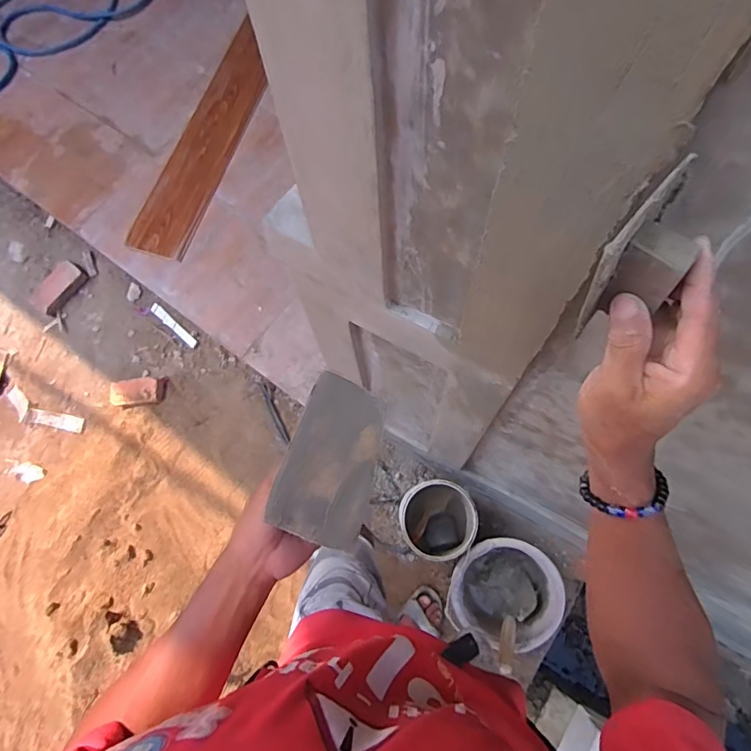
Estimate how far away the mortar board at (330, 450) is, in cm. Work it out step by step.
Opposite edges: (362, 388), (302, 539)
Physical span ≈ 15.2 cm
Apparent span = √((362 - 302)² + (539 - 388)²) = 162 px
Focal length ≈ 490 px
Depth = focal length · physical span / apparent span = 490 · 15.2 / 162 = 46.0 cm
